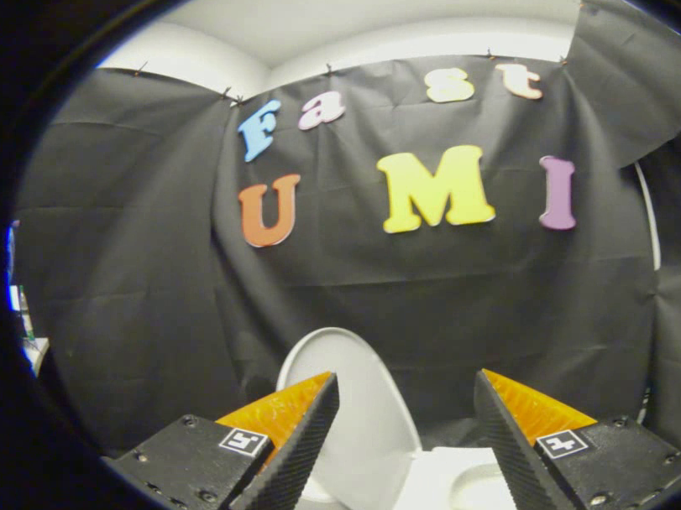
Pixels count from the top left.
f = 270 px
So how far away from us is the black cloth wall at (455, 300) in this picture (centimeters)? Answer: Looks like 87.4 cm.
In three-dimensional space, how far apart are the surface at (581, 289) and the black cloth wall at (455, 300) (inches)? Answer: Somewhere around 19.2 in.
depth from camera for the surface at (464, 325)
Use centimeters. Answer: 85.9 cm, roughly.
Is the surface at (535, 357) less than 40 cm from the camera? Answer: no
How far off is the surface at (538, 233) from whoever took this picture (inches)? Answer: 29.4 in, roughly.
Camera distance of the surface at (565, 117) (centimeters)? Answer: Roughly 65.0 cm from the viewpoint.
